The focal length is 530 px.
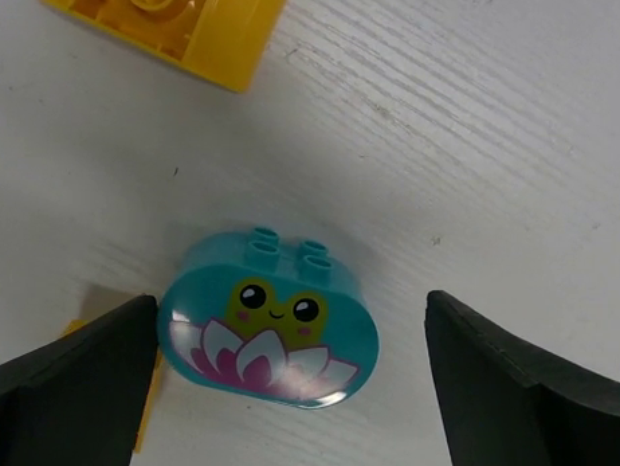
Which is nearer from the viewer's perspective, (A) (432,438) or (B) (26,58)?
(B) (26,58)

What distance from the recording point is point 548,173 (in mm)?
172

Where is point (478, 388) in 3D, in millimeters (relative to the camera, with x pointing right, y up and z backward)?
(32, -30, -101)

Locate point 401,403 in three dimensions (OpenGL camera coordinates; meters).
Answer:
(0.033, -0.062, -0.191)

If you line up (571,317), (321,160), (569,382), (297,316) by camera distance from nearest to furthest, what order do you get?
(569,382), (297,316), (321,160), (571,317)

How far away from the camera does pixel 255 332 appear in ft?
0.479

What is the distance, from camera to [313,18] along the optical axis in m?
0.154

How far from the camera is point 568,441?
2.60 inches

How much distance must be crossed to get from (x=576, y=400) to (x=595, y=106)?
12.6 centimetres

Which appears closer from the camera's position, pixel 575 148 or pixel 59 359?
pixel 59 359

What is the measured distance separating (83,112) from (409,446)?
0.528 ft

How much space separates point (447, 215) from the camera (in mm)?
173

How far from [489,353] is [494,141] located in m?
0.091

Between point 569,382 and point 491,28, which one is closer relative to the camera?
point 569,382

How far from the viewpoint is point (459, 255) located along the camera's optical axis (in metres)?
0.177

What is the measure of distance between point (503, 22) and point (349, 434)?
14.8 centimetres

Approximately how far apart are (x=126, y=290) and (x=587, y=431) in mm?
145

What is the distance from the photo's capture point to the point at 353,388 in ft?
0.502

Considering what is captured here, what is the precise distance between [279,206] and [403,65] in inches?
2.25

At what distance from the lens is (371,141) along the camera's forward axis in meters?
0.165

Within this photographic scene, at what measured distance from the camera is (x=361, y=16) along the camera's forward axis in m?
0.155

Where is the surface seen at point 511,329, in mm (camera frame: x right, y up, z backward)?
(71, -34, -186)

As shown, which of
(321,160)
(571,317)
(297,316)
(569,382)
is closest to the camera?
(569,382)
